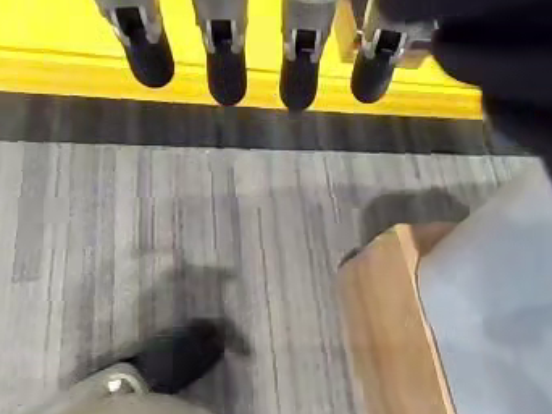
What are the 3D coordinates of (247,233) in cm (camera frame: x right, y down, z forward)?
(-3.8, 3.5, 66.3)

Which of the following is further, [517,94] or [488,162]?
[488,162]

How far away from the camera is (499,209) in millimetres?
412

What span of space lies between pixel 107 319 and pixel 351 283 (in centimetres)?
30.2

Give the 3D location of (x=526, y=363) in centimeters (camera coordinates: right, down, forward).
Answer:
(18.9, 11.8, 38.0)

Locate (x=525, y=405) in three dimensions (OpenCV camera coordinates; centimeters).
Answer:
(18.8, 14.9, 38.1)

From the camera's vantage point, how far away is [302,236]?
0.68 m

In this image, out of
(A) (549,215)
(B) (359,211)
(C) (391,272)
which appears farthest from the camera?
(B) (359,211)

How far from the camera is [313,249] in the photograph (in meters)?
0.68

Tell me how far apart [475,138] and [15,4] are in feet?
2.16

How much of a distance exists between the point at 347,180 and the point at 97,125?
1.142 feet

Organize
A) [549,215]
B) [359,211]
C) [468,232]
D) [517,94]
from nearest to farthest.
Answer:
[517,94]
[549,215]
[468,232]
[359,211]

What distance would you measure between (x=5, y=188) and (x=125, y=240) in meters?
0.15

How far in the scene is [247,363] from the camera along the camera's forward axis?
61.1cm

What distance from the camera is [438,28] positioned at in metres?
0.07

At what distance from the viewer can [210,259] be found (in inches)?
25.27

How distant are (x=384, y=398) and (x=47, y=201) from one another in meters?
0.46

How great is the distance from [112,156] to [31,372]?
26.9 cm

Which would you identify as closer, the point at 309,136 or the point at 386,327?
the point at 386,327

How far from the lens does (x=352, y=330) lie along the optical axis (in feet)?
2.14

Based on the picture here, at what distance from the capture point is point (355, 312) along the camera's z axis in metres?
0.65

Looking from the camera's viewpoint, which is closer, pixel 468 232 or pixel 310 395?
pixel 468 232

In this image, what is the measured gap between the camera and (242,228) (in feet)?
2.18
